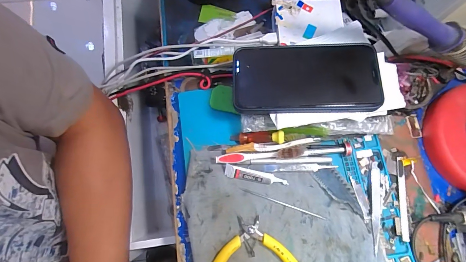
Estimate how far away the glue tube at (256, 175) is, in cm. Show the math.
Opposite edges: (224, 170), (288, 184)
True size parallel to the image plane ~ 7.9 cm
Size in the image = sqrt((288 - 224)**2 + (184 - 170)**2) = 66 px
Focal length ~ 270 px
Depth = focal length * true size / size in the image = 270 * 7.9 / 66 = 32.3 cm
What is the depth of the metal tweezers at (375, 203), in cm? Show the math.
Opposite edges: (376, 161), (376, 255)
True size parallel to the image plane ~ 11.3 cm
Size in the image = 255 - 161 = 94 px
Depth = focal length * true size / size in the image = 270 * 11.3 / 94 = 32.5 cm
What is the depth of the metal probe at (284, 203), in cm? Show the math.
Opposite edges: (241, 188), (327, 220)
True size parallel to the image plane ~ 11.1 cm
Size in the image = sqrt((327 - 241)**2 + (220 - 188)**2) = 92 px
Depth = focal length * true size / size in the image = 270 * 11.1 / 92 = 32.6 cm
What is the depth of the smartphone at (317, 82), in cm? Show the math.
Opposite edges: (232, 80), (381, 77)
True size parallel to the image plane ~ 16.4 cm
Size in the image = sqrt((381 - 232)**2 + (80 - 77)**2) = 149 px
Depth = focal length * true size / size in the image = 270 * 16.4 / 149 = 29.7 cm
